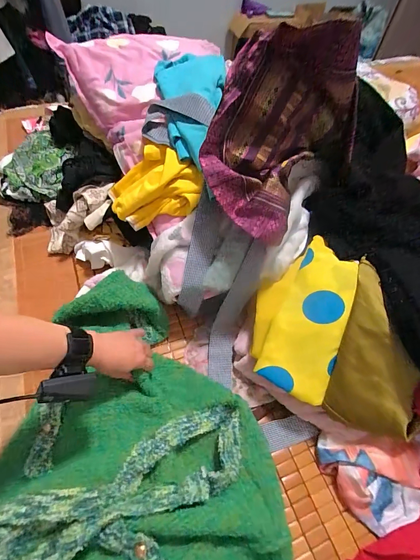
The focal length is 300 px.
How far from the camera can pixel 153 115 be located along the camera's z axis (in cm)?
59.5

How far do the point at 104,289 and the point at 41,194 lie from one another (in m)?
0.362

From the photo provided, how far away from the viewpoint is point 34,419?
499 mm

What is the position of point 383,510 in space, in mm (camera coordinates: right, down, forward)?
(269, 357, 470)

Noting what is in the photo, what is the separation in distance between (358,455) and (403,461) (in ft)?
0.232

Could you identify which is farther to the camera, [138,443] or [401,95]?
[401,95]

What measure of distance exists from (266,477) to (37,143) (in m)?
0.865

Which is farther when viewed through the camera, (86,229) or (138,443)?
(86,229)

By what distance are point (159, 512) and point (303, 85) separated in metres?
0.671

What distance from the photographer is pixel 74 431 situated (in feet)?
1.557

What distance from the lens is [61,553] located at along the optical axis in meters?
0.403

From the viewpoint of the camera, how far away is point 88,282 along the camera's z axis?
2.044 ft

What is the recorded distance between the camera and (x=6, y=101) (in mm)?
1276

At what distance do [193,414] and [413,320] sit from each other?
0.397m

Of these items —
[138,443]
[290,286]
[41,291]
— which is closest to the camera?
[138,443]

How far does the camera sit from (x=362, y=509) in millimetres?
471

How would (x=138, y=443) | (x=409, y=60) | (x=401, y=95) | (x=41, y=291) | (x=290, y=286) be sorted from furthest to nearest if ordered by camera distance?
(x=409, y=60), (x=401, y=95), (x=41, y=291), (x=290, y=286), (x=138, y=443)

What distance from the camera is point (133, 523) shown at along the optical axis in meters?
0.411

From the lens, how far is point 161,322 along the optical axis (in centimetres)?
59.2

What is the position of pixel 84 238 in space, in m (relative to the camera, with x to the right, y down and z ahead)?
(-0.275, -0.091, 0.665)

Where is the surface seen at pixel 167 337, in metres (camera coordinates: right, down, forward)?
(-0.083, 0.114, 0.600)

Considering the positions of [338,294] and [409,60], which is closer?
[338,294]

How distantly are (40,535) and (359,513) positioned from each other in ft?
1.548
